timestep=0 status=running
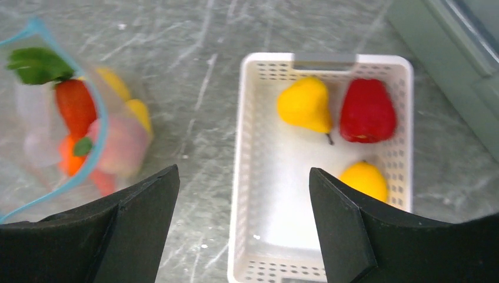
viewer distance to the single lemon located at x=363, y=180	329 mm
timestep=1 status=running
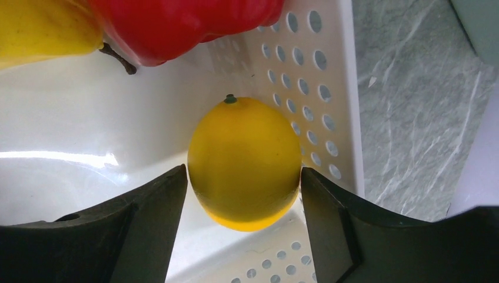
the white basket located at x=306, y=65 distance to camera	115 mm
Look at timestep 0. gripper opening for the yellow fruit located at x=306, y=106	70 mm
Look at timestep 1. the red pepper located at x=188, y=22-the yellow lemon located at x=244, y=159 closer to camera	the red pepper
